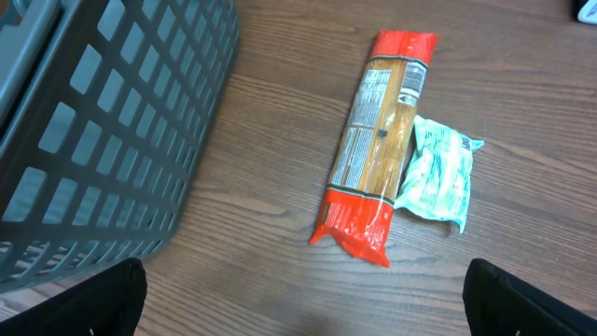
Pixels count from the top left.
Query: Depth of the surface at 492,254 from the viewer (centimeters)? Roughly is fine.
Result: 34 cm
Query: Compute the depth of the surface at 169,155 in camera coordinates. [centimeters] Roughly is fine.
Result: 29 cm
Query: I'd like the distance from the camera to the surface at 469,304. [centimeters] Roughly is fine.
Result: 9 cm
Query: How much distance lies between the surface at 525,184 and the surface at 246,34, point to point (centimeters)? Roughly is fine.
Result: 42 cm
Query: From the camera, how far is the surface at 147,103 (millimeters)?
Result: 229 mm
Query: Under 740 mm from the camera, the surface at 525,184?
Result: yes
